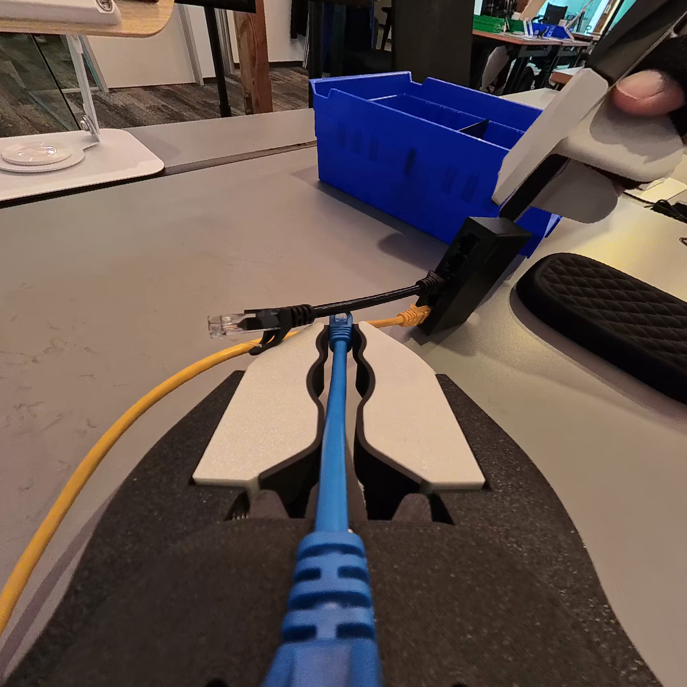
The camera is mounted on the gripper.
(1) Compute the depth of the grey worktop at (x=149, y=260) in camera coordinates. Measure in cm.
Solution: 25.5 cm
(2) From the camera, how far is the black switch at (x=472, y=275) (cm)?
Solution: 18.7 cm
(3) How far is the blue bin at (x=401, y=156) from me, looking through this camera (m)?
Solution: 0.302 m
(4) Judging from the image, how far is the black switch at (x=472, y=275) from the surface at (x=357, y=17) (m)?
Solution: 3.234 m
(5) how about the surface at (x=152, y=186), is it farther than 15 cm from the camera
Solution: yes
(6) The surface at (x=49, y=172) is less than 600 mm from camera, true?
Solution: yes
